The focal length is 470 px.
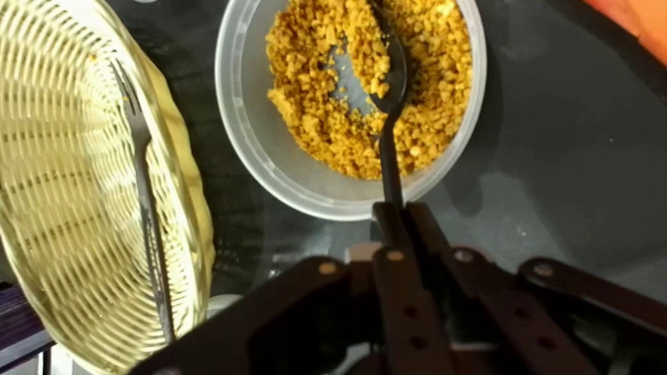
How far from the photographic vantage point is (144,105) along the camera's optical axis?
216 millimetres

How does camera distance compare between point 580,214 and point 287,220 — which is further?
point 287,220

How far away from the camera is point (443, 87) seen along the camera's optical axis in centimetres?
19.7

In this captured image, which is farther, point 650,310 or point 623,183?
point 623,183

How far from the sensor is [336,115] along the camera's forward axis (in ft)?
0.72

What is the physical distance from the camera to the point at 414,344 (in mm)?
87

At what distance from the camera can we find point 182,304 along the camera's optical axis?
27.2cm

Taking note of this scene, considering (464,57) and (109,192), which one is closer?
(464,57)

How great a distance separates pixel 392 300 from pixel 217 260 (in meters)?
0.21

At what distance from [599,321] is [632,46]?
12.2 cm

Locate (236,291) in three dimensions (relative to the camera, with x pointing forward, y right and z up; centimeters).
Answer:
(29.5, -6.1, -6.5)

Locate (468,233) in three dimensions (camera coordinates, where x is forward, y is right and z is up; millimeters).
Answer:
(222, 63, -21)

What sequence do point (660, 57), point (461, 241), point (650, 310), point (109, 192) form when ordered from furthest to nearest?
1. point (109, 192)
2. point (461, 241)
3. point (660, 57)
4. point (650, 310)

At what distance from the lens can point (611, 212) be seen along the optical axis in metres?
0.19

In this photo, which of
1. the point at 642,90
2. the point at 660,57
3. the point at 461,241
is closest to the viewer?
the point at 660,57

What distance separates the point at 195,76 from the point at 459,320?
215 mm

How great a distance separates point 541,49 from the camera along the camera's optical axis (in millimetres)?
194

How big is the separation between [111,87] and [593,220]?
0.28 metres

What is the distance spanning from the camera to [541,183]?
204mm

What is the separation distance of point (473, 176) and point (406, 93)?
0.05m

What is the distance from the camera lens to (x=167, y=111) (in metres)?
0.24

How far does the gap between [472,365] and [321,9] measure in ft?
0.56

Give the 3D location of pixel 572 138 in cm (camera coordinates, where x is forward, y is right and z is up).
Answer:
(19.5, 9.7, 2.0)
